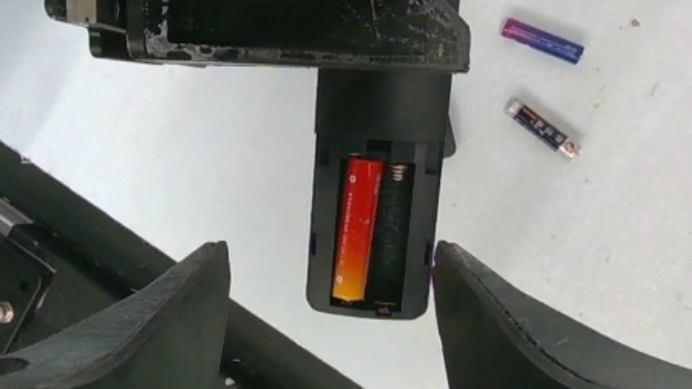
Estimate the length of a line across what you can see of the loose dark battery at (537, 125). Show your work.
Real span ≈ 4.4 cm
Opposite edges: (508, 103), (576, 155)
Apparent span = sqrt((576 - 508)^2 + (155 - 103)^2) = 86 px
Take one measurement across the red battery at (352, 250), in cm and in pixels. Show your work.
Real span ≈ 4.4 cm
Opposite edges: (345, 301), (366, 159)
Apparent span = sqrt((366 - 345)^2 + (301 - 159)^2) = 144 px
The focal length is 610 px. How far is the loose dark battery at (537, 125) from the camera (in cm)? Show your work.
Depth = focal length * real span / apparent span = 610 * 4.4 / 86 = 31.2 cm
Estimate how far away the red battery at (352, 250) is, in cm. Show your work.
Depth = focal length * real span / apparent span = 610 * 4.4 / 144 = 18.6 cm
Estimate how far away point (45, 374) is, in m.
0.072
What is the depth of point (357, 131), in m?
0.173
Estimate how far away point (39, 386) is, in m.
0.064
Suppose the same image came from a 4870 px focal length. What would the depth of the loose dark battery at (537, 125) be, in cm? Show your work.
Depth = focal length * real span / apparent span = 4870 * 4.4 / 86 = 249.2 cm
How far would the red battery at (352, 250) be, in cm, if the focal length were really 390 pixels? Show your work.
Depth = focal length * real span / apparent span = 390 * 4.4 / 144 = 11.9 cm
